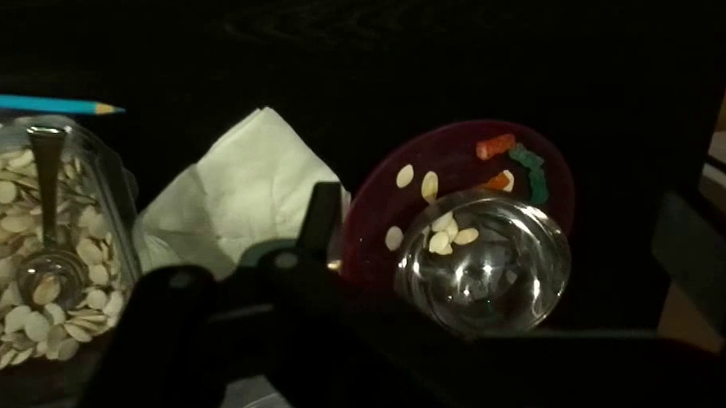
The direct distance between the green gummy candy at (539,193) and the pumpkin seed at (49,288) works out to 33.9 cm.
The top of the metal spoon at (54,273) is 1.9 cm above the work surface.
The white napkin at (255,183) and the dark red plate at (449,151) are 13.5 cm apart.
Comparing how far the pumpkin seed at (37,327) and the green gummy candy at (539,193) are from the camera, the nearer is the pumpkin seed.
